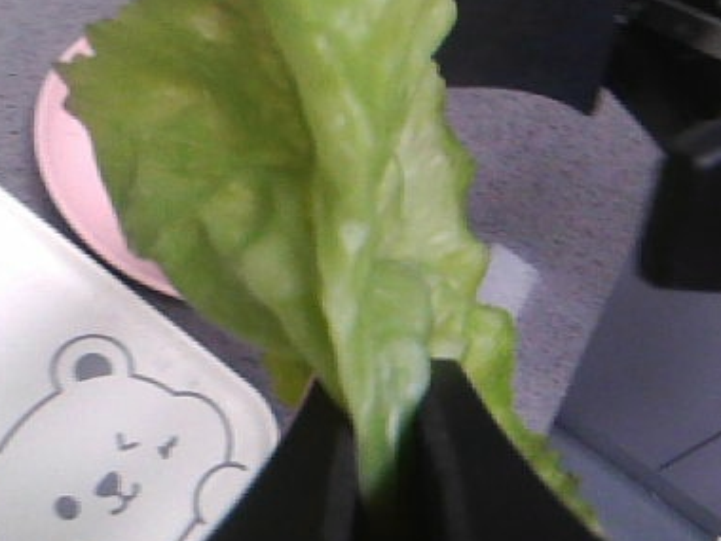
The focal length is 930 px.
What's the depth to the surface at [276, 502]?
8.6 cm
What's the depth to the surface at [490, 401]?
13.3 cm
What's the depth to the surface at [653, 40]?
22.7 cm
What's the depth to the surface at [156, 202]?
12.1 cm
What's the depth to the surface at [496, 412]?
13.4 cm
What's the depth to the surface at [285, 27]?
9.9 cm
